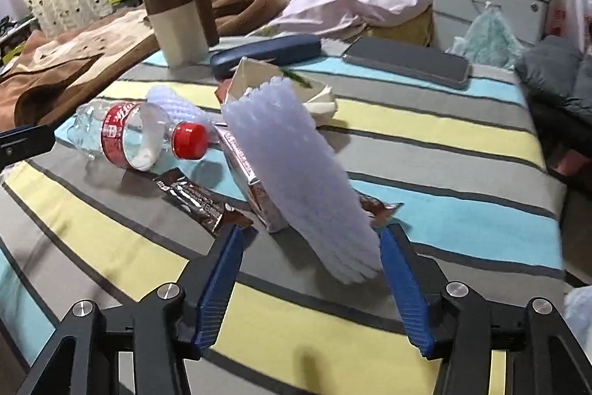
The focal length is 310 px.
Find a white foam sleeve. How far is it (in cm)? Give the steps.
Position in the image: (301, 174)
Endpoints: (277, 207), (339, 162)
Size in pixels = √((339 - 277)² + (207 - 162)²) = 77 px
True size ≈ 3.7 cm
Distance = focal length · true size / size in pixels = 310 · 3.7 / 77 = 14.9 cm
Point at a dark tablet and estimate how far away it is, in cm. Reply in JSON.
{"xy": [408, 62], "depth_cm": 34.8}
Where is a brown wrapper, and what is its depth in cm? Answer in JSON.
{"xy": [199, 204], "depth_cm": 20.7}
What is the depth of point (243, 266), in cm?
17.6
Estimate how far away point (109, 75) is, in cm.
49.4
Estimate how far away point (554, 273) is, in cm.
13.7
